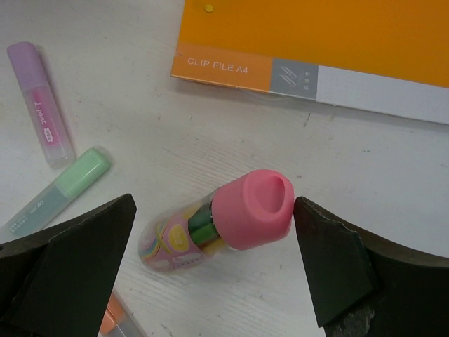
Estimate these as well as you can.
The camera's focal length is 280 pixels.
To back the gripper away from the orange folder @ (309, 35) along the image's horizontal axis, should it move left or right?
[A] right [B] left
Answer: [B] left
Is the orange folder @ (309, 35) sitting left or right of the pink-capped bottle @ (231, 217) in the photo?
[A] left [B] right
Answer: [B] right
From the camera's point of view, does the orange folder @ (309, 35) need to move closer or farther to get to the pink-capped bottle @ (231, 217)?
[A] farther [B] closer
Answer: [B] closer
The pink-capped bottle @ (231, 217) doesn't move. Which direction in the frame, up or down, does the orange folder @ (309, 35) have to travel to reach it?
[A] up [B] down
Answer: [B] down
